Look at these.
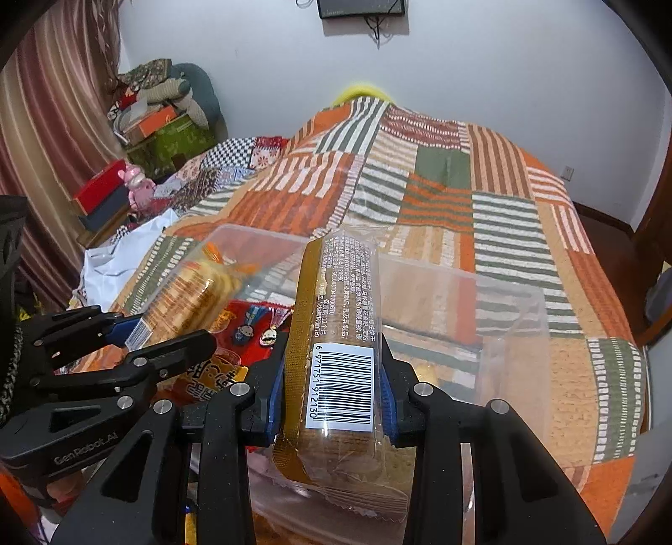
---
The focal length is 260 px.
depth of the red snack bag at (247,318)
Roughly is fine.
191 mm

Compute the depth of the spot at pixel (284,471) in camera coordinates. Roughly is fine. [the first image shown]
74 mm

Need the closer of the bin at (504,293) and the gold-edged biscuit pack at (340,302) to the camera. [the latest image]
the gold-edged biscuit pack

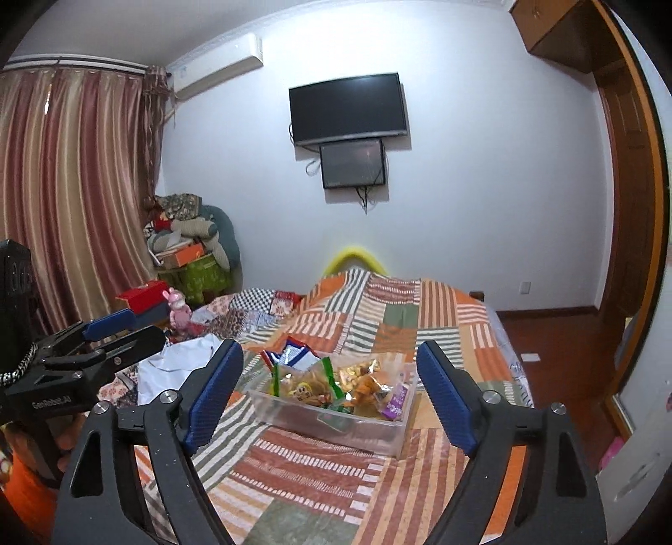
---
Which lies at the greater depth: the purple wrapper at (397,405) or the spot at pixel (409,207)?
the spot at pixel (409,207)

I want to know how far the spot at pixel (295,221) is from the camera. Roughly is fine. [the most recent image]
1774 mm

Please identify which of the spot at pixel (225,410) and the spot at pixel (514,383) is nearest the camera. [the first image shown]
the spot at pixel (225,410)

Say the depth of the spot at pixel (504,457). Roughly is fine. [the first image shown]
44 mm

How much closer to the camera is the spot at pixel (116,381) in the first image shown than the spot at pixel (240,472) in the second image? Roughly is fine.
205 mm

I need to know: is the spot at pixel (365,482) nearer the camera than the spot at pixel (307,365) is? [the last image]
yes

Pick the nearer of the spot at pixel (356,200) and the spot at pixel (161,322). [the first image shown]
the spot at pixel (161,322)

